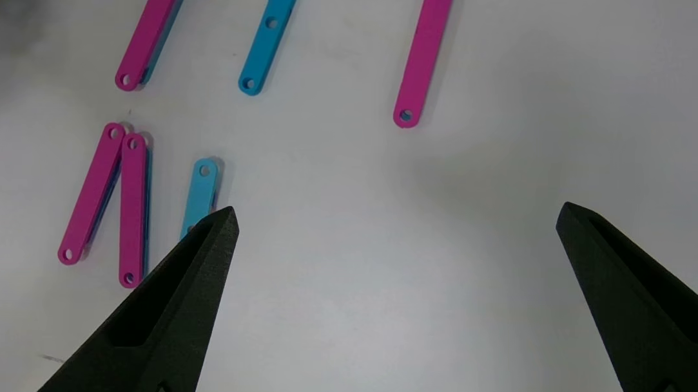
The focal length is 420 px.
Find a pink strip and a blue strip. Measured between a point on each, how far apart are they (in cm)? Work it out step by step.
Pink strip: at (106, 158), depth ≈ 34.9 cm
Blue strip: at (269, 24), depth ≈ 33.1 cm
Difference in the image plane ≈ 17.5 cm
Depth difference = 34.9 − 33.1 = 1.8 cm
Straight-line distance = √(difference in the image plane² + depth difference²) = √(17.5² + 1.8²) = 17.6 cm
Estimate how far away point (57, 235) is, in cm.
37.1
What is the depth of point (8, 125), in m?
0.38
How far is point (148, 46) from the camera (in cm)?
34.0
